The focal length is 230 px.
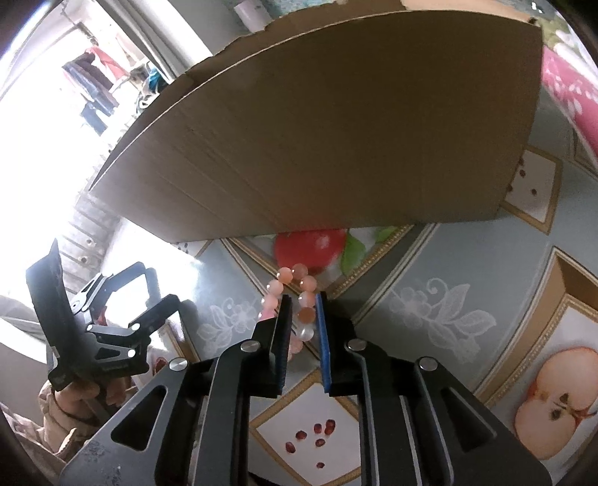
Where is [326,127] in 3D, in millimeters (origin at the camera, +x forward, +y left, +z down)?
(71, -7, -40)

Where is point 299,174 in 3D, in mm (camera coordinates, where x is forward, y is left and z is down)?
(97, 3, -31)

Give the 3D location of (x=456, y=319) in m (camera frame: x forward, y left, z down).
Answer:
(0.093, -0.075, 0.037)

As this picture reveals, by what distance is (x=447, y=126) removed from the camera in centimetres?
5.9

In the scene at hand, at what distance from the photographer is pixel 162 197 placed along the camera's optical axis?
0.129 meters

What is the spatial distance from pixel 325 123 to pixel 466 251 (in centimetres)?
9.9

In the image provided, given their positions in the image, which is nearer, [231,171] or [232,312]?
[231,171]

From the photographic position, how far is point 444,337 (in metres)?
0.092

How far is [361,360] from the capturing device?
7.0cm

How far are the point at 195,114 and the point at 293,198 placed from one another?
6.5 centimetres

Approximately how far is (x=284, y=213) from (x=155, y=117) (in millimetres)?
222

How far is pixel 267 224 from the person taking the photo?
0.492ft

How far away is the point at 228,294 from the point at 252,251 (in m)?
0.037

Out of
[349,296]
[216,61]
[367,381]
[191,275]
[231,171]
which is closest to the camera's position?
[367,381]

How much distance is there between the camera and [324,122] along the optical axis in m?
0.068

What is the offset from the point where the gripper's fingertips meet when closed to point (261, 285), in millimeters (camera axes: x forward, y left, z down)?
(22, 31, -9)

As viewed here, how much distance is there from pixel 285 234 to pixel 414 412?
0.438 ft

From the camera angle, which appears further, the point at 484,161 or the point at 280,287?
the point at 280,287

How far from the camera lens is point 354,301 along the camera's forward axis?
0.121 meters

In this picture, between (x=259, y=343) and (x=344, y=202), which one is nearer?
(x=259, y=343)

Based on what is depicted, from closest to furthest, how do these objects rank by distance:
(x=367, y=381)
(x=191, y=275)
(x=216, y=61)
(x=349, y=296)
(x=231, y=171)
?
1. (x=367, y=381)
2. (x=231, y=171)
3. (x=349, y=296)
4. (x=191, y=275)
5. (x=216, y=61)

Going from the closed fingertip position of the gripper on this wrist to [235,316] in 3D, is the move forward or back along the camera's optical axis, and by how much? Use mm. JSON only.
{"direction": "forward", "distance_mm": 20}

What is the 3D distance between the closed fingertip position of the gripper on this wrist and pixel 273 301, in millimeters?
21

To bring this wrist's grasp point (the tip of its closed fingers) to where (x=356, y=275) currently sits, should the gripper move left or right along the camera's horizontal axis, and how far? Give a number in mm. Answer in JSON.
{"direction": "right", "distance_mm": 28}

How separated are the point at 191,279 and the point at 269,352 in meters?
0.140

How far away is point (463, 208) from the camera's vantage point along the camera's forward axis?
98 mm

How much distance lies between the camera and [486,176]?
7.3cm
